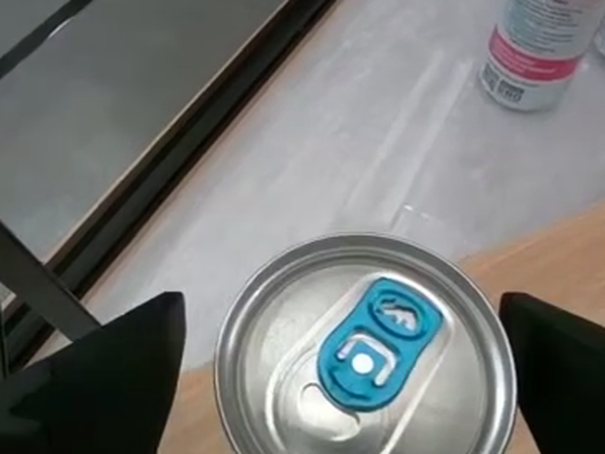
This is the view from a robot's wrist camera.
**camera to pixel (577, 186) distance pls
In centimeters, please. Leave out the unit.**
33.2

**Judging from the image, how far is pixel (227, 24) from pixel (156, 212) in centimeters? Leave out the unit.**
156.3

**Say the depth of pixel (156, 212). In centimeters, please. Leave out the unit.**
32.7

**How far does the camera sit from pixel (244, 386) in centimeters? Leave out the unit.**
9.7

